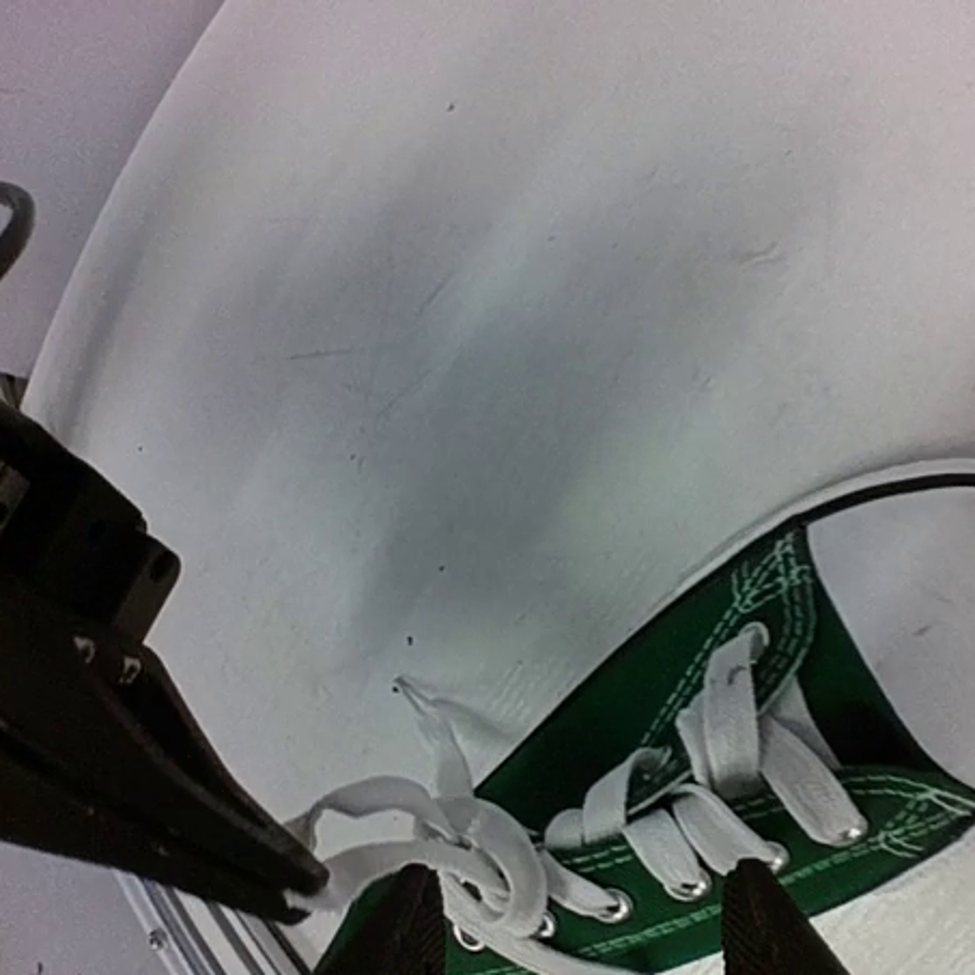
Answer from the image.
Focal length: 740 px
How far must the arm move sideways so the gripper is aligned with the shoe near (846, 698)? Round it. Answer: Right: 5 centimetres.
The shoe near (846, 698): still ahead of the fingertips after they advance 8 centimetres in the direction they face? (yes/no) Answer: No.
